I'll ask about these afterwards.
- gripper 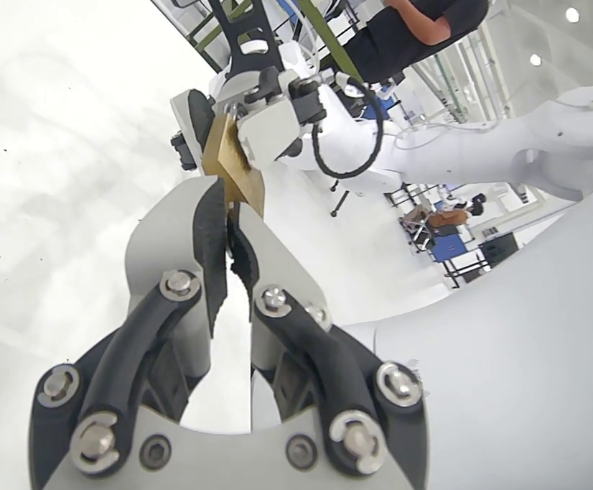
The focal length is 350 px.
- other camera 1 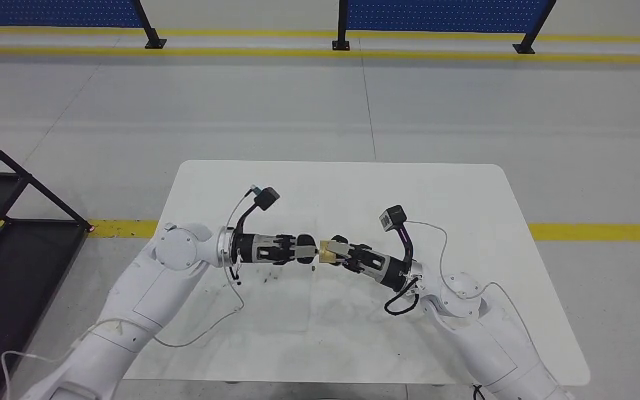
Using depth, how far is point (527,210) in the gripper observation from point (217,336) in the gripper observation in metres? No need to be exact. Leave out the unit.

5.4

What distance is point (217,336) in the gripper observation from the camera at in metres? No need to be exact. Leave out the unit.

0.3

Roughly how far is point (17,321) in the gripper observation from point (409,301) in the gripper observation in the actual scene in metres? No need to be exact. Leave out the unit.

4.3

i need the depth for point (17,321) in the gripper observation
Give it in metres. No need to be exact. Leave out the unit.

0.2

